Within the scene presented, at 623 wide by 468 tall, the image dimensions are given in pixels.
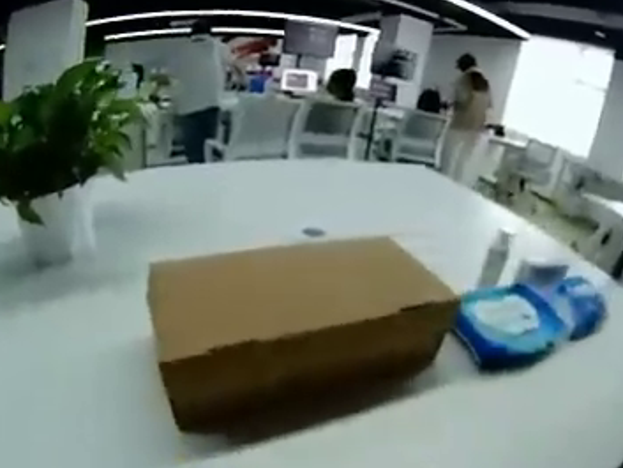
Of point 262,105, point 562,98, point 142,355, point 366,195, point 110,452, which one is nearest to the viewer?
point 110,452

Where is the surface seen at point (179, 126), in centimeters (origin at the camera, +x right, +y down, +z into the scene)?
(-105.7, -89.3, 277.0)

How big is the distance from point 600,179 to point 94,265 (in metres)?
5.059

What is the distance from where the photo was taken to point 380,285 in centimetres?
37.4

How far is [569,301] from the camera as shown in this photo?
485 mm

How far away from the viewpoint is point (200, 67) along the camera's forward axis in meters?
2.554

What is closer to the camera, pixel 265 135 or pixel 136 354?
pixel 136 354

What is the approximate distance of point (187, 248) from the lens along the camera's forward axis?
0.618m

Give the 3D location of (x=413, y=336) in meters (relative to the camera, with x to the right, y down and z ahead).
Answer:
(0.104, 0.103, 0.358)

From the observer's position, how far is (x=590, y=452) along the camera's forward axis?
269 millimetres

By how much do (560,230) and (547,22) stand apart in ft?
10.189

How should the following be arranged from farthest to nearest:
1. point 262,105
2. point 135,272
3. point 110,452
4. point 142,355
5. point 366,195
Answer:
1. point 262,105
2. point 366,195
3. point 135,272
4. point 142,355
5. point 110,452

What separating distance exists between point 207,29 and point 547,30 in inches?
180.32

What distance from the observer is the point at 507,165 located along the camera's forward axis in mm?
4370

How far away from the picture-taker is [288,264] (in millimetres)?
397

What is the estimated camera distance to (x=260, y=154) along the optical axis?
2432 millimetres

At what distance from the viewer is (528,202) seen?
166.14 inches

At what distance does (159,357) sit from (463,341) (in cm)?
37.1

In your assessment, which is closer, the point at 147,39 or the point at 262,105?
the point at 262,105

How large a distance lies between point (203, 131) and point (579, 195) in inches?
169.88

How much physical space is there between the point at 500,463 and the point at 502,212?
2.980 feet

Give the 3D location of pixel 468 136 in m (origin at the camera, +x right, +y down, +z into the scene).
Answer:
(1.531, -1.043, 3.449)

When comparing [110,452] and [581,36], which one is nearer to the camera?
[110,452]
